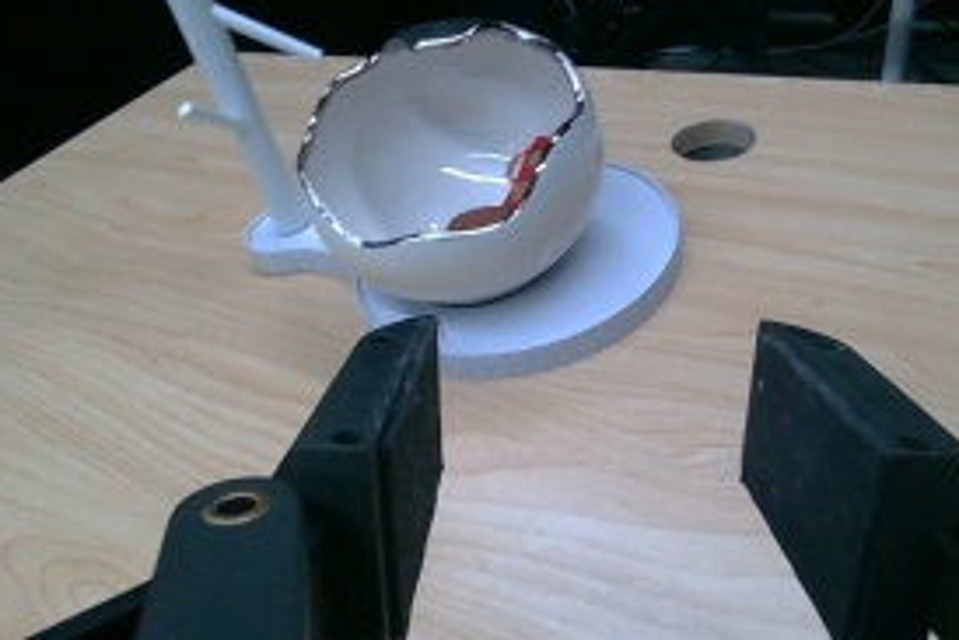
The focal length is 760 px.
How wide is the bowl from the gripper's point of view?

5.3 in

